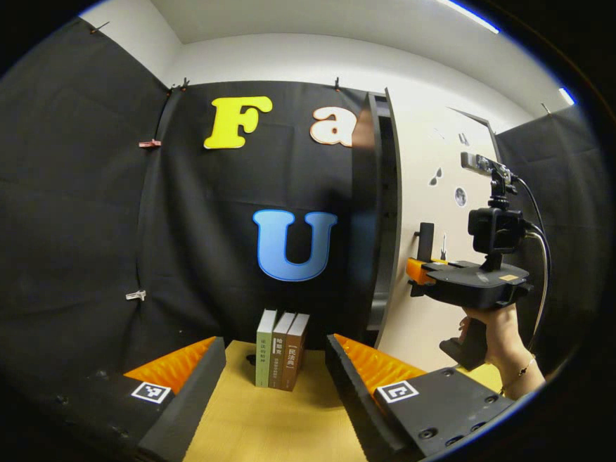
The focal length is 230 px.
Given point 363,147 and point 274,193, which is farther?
point 274,193

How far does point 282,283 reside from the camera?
2.897 feet

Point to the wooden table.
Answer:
(276,434)

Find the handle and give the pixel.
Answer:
(425, 238)

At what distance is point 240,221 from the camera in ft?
2.832

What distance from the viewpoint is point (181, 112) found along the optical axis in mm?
798

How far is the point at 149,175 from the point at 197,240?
39.2 cm

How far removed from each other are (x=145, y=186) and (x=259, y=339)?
807 millimetres

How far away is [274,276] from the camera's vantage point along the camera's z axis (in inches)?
34.60

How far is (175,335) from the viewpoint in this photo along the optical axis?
79.0cm

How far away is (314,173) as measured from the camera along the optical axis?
36.01 inches

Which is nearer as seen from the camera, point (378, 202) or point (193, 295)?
point (378, 202)

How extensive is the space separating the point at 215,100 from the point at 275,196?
62.5cm

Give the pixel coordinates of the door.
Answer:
[437, 152]

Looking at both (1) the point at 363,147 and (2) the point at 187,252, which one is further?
(2) the point at 187,252

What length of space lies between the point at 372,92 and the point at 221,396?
105.7cm

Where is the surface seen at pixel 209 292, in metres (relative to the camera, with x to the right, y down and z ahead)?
(-0.399, 0.294, 0.833)

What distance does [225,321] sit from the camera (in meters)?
0.849

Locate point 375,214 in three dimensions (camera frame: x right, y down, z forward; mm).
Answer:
(149, -42, 481)

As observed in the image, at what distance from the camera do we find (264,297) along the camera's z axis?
2.859ft
